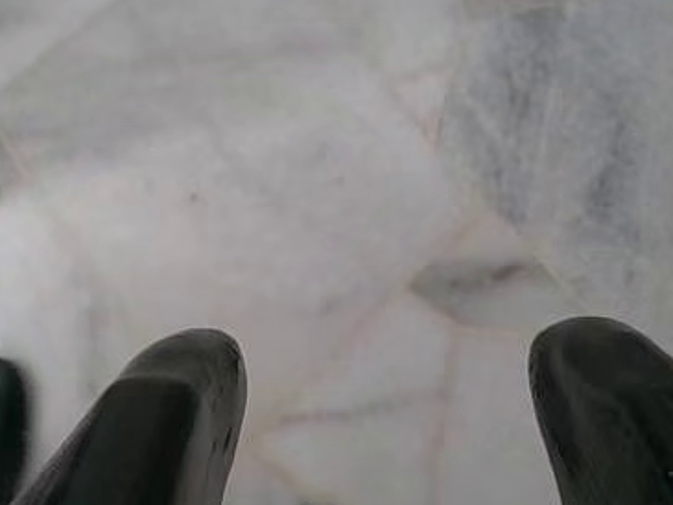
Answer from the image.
Q1. quick q: pixel column 2, row 417 farther from cam than pixel column 613, row 78? Return a boolean.
A1. false

Q2. I'd like the distance from the camera to pixel column 366, row 332. (in centimeters) Roughly is fine. Spell it out.
A2. sixty-five centimetres

Q3. Checking: how far is pixel column 229, row 94 from my camera right now in centimeters? Roughly is fine. Spell it out.
A3. sixty-nine centimetres

Q4. Give me the range from the camera to pixel column 290, row 163. (in centimeters) Roughly is fine. Spell it out.
A4. sixty-eight centimetres

Q5. For the log: distance between pixel column 613, row 78 and pixel column 229, row 94 in centimeters? Roughly is fine. Spell it out.
A5. thirty-five centimetres

